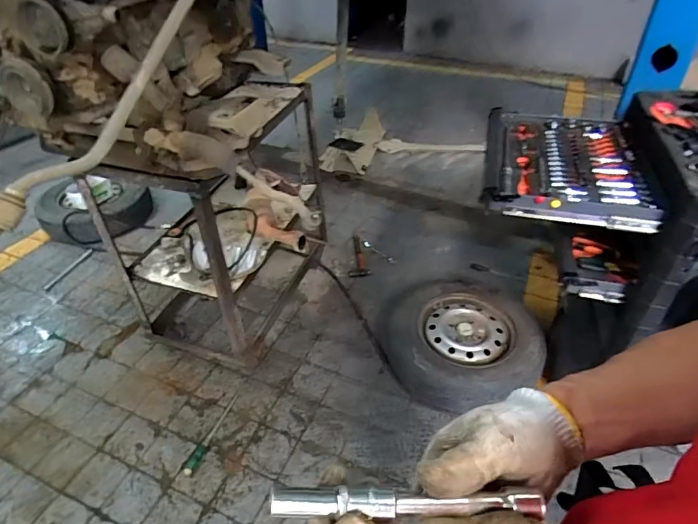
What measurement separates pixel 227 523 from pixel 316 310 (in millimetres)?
932

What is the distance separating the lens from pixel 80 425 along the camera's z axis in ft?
5.389

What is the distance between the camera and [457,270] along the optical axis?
2.284 m

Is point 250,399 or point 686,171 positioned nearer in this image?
point 686,171

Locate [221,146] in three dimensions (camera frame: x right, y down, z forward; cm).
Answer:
(-33.1, -30.1, 117.5)

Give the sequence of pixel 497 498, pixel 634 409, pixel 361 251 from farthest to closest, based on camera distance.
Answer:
1. pixel 361 251
2. pixel 634 409
3. pixel 497 498

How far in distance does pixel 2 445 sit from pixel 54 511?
1.229ft

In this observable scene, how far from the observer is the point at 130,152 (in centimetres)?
126.6

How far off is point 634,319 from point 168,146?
4.226 ft

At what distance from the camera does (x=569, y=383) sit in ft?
1.294

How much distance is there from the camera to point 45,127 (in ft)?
4.233

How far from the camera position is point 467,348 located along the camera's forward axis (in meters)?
1.697

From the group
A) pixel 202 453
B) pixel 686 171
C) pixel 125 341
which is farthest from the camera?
pixel 125 341

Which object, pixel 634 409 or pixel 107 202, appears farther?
pixel 107 202

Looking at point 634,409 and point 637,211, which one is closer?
point 634,409

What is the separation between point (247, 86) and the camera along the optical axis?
1876mm

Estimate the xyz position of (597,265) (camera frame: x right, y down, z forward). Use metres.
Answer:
(0.725, 0.009, 1.321)

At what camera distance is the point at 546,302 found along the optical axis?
207.8cm

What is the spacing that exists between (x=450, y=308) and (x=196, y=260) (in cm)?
101.5

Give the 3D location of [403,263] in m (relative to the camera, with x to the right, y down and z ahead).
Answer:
(0.282, 0.009, 2.325)

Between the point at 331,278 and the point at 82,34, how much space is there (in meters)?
1.441

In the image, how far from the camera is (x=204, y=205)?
1319mm

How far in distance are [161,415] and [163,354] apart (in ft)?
0.916
